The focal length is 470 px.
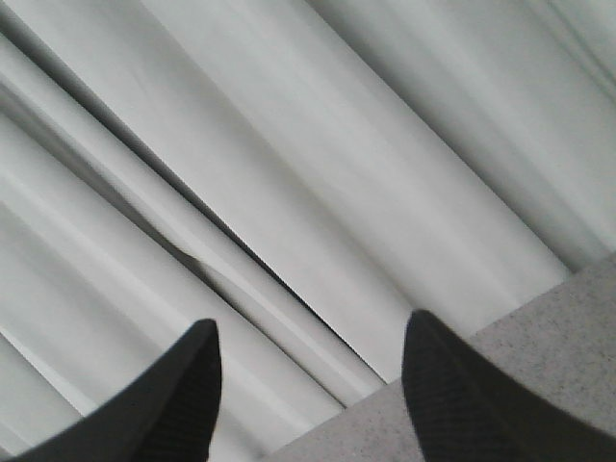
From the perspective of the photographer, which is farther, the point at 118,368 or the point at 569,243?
the point at 118,368

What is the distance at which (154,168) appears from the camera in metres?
0.594

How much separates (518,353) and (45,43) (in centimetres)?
63.9

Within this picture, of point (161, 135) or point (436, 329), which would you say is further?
point (161, 135)

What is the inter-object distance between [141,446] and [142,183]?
0.552 meters

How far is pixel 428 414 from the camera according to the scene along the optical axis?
98 mm

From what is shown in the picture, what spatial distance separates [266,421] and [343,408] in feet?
0.422

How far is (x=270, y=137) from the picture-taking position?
0.571m

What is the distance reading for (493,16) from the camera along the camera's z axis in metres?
0.452

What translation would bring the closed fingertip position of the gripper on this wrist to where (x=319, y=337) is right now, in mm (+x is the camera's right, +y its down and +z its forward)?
(9, 121, 504)

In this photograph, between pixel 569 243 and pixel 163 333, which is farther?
pixel 163 333

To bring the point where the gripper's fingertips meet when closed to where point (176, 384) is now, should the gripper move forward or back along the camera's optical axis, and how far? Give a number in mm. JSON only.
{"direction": "back", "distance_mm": 34}

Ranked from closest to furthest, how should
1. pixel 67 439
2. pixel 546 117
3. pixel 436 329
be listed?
pixel 67 439
pixel 436 329
pixel 546 117

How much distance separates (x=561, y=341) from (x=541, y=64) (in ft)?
0.885

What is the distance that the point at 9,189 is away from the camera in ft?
2.028

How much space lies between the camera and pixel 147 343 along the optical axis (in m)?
0.718

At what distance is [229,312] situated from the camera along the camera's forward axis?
0.643m

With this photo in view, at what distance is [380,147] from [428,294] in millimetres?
209

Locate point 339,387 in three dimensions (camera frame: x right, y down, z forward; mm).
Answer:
(39, 232, 659)

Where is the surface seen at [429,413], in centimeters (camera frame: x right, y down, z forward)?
(2.4, 4.0, 9.7)

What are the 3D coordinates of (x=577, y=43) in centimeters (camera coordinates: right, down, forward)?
(26.0, -17.3, 46.5)

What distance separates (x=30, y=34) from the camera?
0.563 metres

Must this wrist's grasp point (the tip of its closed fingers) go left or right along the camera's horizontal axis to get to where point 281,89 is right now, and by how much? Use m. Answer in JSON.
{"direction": "left", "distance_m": 0.034}

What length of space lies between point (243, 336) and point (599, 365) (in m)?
0.417

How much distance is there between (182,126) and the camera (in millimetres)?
545

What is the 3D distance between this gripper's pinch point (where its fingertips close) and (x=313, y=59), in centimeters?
41.4

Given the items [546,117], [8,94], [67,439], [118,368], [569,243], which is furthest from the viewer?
[118,368]
